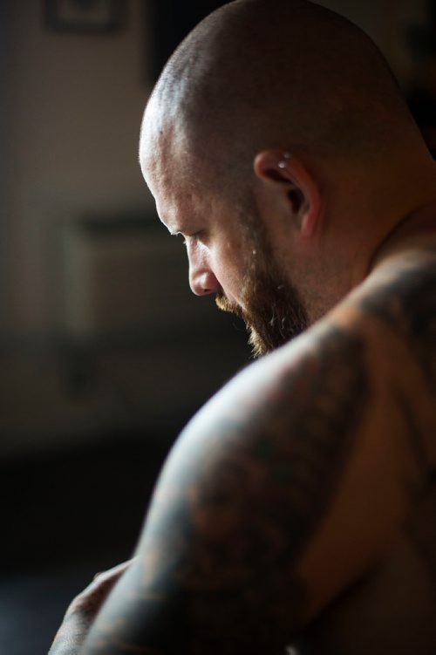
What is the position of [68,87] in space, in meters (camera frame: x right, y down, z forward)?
(-0.54, -0.86, 3.01)

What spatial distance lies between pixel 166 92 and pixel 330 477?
20.4 inches

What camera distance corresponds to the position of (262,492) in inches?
21.7

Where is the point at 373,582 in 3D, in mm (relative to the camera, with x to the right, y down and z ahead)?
(114, 186, 612)

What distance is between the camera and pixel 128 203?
126 inches

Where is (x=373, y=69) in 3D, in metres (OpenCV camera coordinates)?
(0.16, -0.27, 0.88)

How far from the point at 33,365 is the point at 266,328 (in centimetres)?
228

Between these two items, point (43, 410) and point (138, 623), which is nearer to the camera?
point (138, 623)

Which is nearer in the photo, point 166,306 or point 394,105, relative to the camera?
point 394,105

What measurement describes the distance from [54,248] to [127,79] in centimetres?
68

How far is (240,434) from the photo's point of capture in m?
0.56

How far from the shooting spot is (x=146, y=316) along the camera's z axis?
3152 millimetres

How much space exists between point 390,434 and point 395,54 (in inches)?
129

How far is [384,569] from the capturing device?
0.61 m

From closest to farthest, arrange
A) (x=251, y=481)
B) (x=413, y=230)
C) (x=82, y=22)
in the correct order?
(x=251, y=481), (x=413, y=230), (x=82, y=22)

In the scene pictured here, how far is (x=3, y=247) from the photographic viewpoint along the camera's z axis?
2998 millimetres

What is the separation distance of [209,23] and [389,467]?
0.57 metres

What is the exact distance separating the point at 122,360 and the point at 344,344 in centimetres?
273

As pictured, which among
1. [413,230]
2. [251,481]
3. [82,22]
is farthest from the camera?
[82,22]

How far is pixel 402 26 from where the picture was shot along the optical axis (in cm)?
355

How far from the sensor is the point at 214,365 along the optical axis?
3453 millimetres

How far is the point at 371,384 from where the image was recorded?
574 mm

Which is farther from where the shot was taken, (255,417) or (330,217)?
(330,217)
